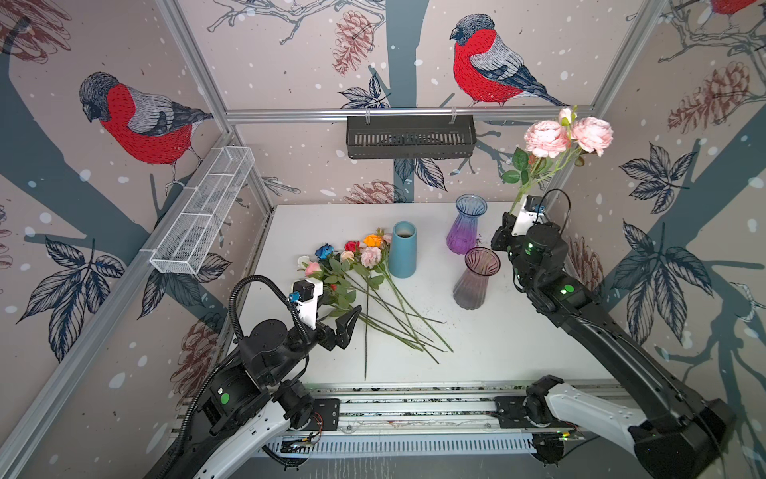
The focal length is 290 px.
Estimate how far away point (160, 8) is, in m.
0.725
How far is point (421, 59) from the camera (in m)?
0.875
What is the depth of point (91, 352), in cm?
50.7
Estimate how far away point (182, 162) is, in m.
0.807
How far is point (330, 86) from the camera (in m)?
0.925
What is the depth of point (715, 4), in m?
0.603
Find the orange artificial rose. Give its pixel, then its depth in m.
(374, 240), 1.071 m
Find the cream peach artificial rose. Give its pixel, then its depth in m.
(346, 254), 1.036 m
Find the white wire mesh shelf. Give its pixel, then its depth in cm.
(198, 214), 79.0 cm
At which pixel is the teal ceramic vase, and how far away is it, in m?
(403, 244), 0.885 m
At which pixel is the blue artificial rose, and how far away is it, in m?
(324, 251), 1.025 m
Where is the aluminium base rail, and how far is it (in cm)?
(394, 418), 74.6 cm
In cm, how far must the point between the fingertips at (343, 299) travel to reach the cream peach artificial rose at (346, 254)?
39.7
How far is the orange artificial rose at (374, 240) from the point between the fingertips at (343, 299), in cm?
44.1
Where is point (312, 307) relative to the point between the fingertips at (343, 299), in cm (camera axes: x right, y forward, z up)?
-4.0, -10.4, 1.0
